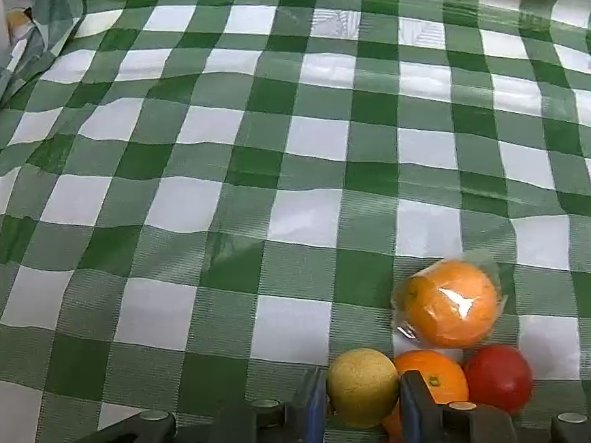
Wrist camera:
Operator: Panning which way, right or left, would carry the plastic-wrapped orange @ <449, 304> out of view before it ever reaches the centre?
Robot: Left
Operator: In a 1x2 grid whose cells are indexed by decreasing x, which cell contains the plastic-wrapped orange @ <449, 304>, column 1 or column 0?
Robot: Column 0
